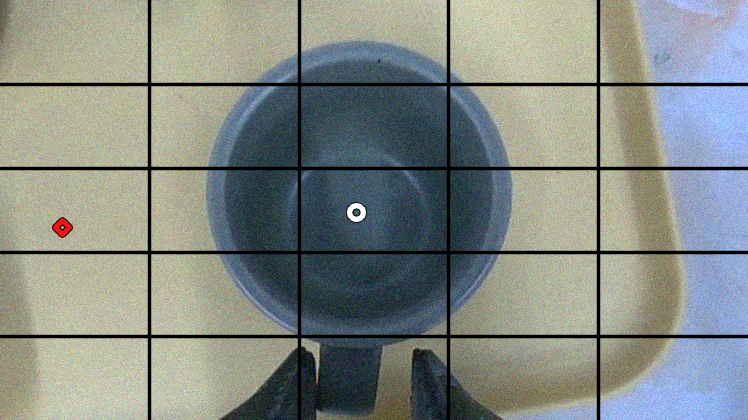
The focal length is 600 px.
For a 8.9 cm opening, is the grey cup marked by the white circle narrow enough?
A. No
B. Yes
B
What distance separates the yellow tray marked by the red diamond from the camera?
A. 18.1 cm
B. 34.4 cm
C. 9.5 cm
A
